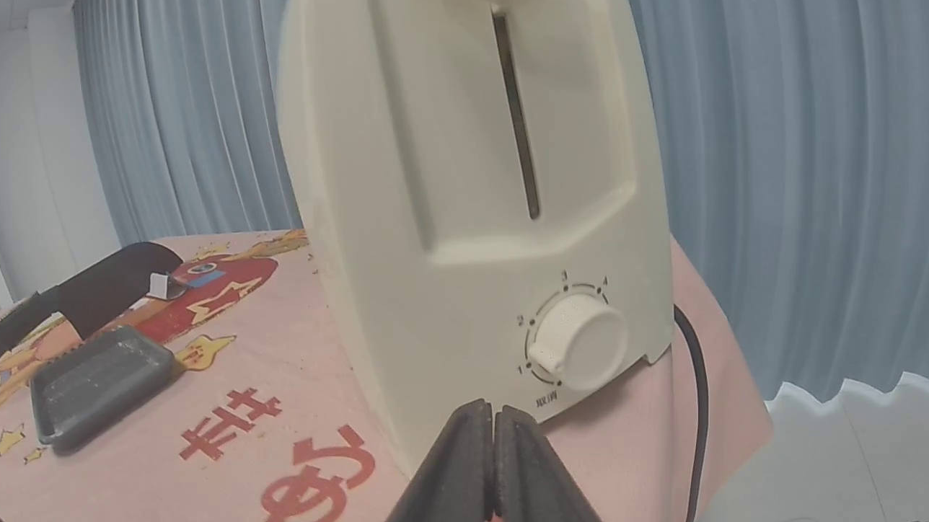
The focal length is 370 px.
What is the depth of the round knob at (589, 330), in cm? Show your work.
Actual size: about 2.7 cm
Edges: (557, 378), (607, 304)
Apparent size = sqrt((607 - 557)^2 + (378 - 304)^2) = 89 px
Distance = focal length * actual size / apparent size = 370 * 2.7 / 89 = 11.2 cm
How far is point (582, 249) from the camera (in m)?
0.119
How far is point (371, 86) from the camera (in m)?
0.087
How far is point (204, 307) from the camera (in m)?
0.298
